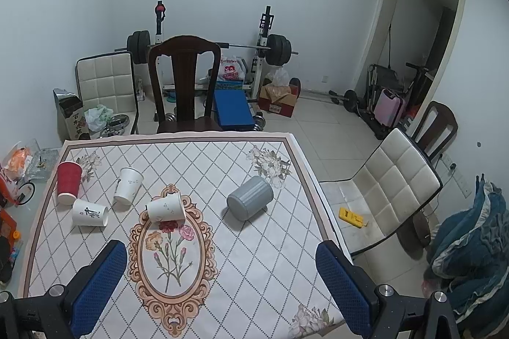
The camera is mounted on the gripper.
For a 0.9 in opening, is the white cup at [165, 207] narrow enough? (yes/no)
no
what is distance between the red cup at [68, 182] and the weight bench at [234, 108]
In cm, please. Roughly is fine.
151 cm
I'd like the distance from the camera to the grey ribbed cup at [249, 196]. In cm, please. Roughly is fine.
55 cm
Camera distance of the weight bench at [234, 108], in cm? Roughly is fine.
182 cm
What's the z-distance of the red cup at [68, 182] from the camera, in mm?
539 mm
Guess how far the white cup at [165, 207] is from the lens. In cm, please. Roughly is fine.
52 cm
